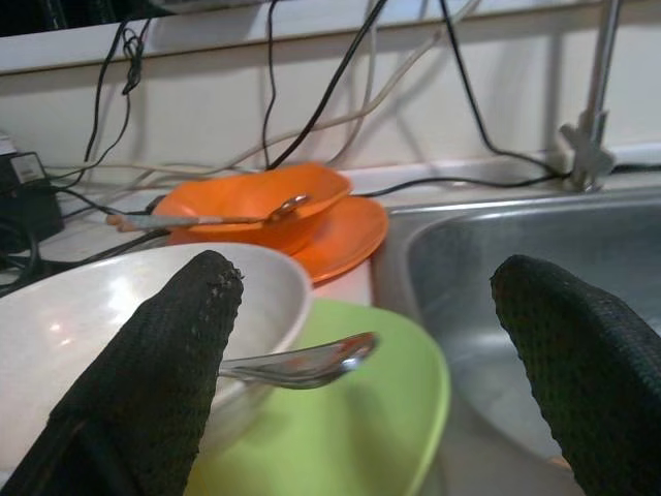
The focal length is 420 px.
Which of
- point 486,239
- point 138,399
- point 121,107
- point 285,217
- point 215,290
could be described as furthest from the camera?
point 121,107

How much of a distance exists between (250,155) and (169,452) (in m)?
0.501

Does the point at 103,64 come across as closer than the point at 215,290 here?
No

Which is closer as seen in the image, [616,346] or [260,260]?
[616,346]

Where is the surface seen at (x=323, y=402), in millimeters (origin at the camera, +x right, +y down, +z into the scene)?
(-5, 77, 207)

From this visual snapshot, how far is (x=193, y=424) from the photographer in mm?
72

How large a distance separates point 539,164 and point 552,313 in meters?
0.490

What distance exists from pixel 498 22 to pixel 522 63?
0.056m

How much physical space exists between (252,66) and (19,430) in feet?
1.484

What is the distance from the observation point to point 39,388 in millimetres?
193

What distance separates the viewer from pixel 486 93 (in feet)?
1.673

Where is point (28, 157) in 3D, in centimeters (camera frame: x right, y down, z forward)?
(-38.0, -11.2, 51.6)

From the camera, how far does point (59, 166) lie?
1.848 feet

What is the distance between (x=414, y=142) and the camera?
21.24 inches

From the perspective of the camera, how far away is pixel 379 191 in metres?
0.544

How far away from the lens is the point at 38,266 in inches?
15.68

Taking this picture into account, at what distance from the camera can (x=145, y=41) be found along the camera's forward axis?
0.482 meters

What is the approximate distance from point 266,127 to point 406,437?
0.446 meters

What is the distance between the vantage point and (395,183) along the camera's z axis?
1.792 ft

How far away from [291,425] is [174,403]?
0.475ft

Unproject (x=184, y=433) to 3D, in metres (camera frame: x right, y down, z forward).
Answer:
(-0.025, 0.031, 0.069)

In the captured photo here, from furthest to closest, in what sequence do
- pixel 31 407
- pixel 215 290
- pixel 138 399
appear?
pixel 31 407, pixel 215 290, pixel 138 399
